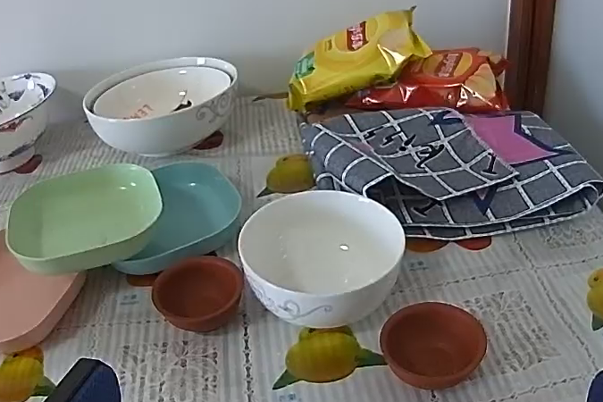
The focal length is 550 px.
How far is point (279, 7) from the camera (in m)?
0.728
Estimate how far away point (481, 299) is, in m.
0.428
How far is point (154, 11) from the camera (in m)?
0.687
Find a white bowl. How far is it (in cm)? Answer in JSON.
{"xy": [322, 257], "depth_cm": 44.3}
